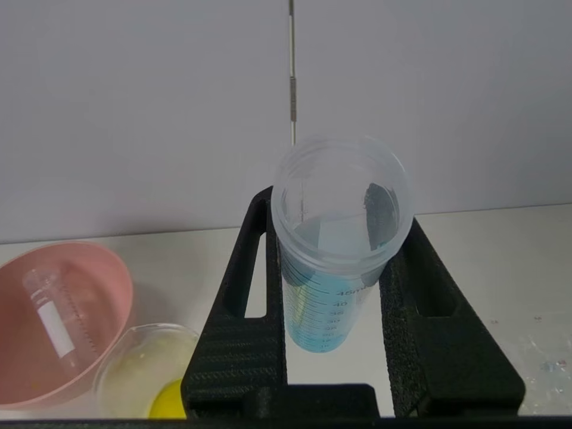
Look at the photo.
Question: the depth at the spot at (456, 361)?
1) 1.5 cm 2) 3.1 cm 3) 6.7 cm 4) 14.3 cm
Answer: 3) 6.7 cm

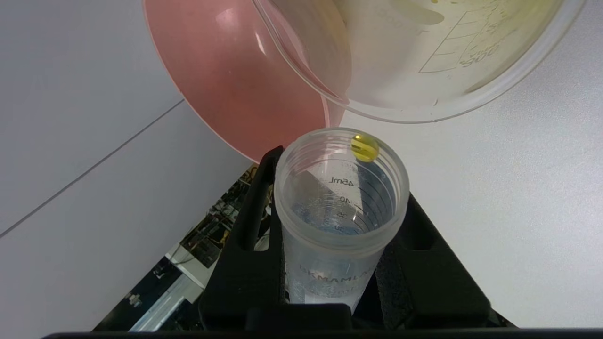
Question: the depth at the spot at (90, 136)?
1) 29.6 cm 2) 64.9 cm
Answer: 1) 29.6 cm

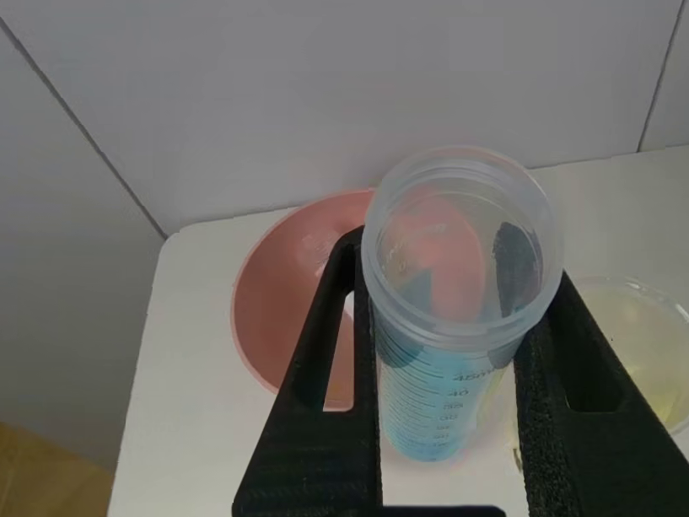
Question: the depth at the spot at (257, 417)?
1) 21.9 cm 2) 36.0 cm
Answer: 2) 36.0 cm

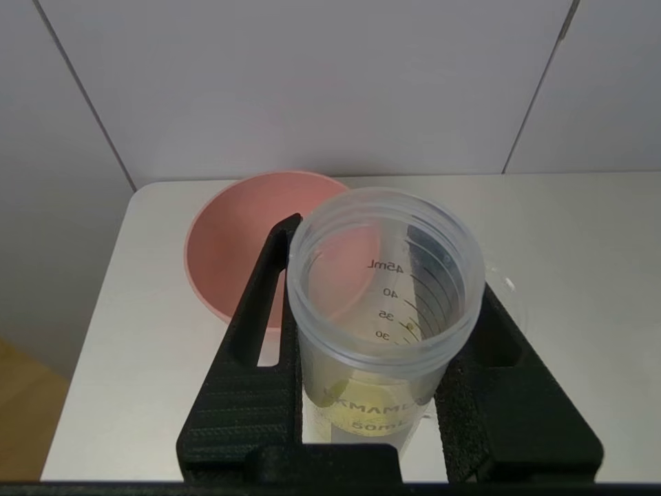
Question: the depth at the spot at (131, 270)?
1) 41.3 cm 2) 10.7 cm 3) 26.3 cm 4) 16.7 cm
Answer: 1) 41.3 cm

